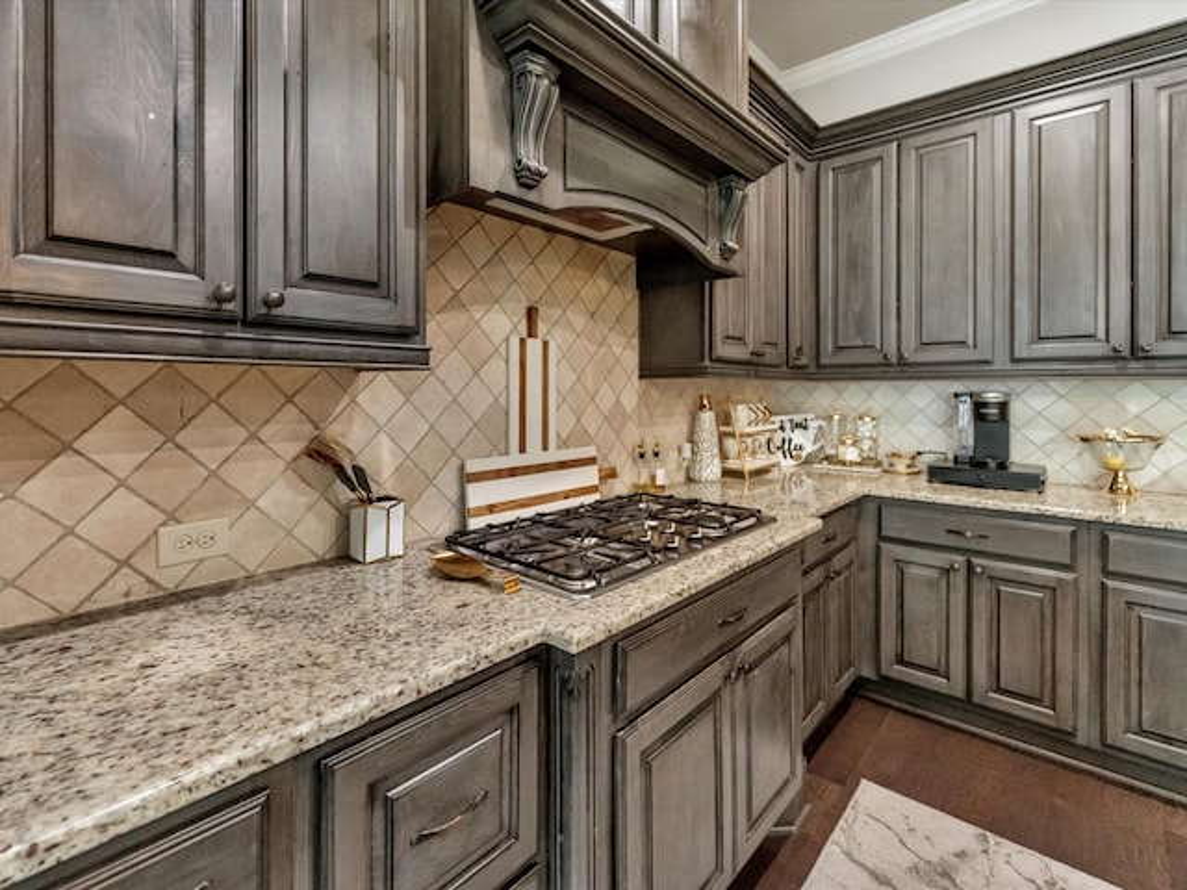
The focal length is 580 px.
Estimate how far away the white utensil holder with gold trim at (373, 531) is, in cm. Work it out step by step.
Endpoints: (377, 500), (377, 562)
Physical span ≈ 15.1 cm
Span in pixels = 562 - 500 = 62 px
Depth = focal length * physical span / span in pixels = 580 * 15.1 / 62 = 141.3 cm
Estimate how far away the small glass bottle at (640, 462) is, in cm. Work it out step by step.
Endpoints: (642, 439), (641, 492)
Physical span ≈ 21.6 cm
Span in pixels = sqrt((642 - 641)^2 + (492 - 439)^2) = 53 px
Depth = focal length * physical span / span in pixels = 580 * 21.6 / 53 = 236.4 cm
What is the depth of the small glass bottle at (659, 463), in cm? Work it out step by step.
Endpoints: (658, 441), (658, 492)
Physical span ≈ 20.9 cm
Span in pixels = 492 - 441 = 51 px
Depth = focal length * physical span / span in pixels = 580 * 20.9 / 51 = 237.7 cm
